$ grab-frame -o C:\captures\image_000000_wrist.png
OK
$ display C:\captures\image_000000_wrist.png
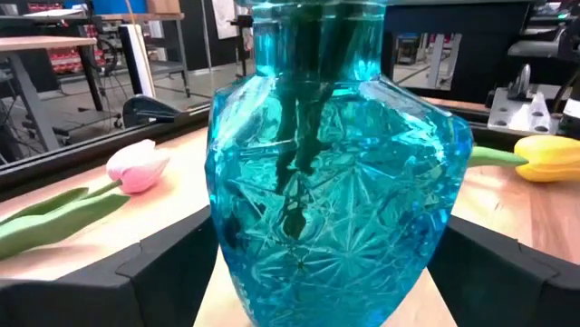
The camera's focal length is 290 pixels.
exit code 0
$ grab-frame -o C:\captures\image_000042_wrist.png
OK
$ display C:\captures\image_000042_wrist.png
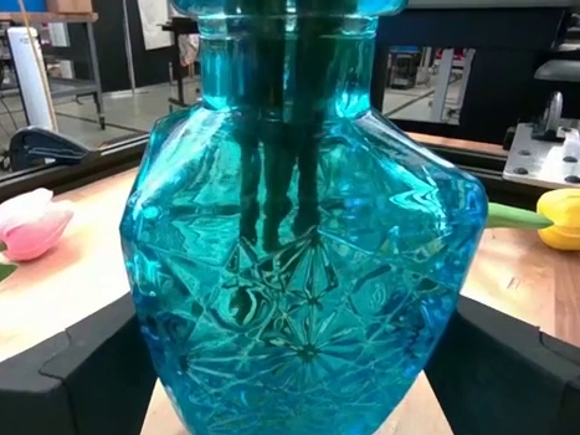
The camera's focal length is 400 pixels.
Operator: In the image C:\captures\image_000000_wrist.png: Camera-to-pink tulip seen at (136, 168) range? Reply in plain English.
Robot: I'd say 0.210 m.
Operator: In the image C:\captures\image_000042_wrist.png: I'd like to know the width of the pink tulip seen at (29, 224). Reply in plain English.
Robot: About 0.037 m across.
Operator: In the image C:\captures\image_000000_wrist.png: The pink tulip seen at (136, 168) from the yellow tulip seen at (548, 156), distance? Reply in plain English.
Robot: They're about 0.298 m apart.
